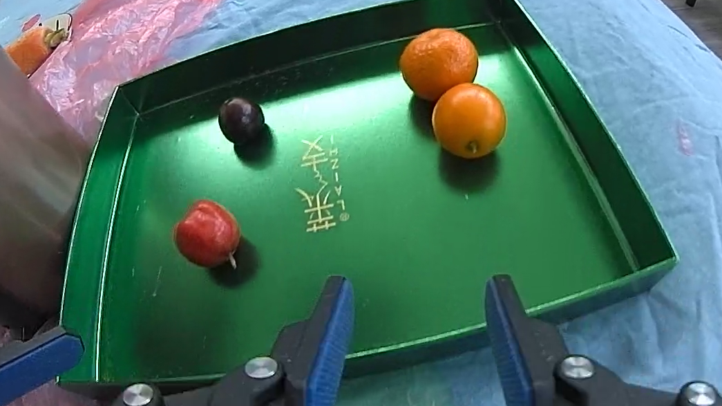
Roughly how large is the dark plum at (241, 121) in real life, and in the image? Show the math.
Physical size ~ 2.8 cm
Opposite edges: (239, 97), (244, 144)
Size in the image = sqrt((244 - 239)**2 + (144 - 97)**2) = 47 px
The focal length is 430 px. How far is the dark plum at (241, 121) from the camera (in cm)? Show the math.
Distance = focal length * physical size / size in the image = 430 * 2.8 / 47 = 25.6 cm
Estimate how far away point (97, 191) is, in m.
0.213
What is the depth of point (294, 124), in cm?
25.3
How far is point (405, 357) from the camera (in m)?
0.154
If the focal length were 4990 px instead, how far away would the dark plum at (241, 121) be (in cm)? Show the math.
Distance = focal length * physical size / size in the image = 4990 * 2.8 / 47 = 297.3 cm
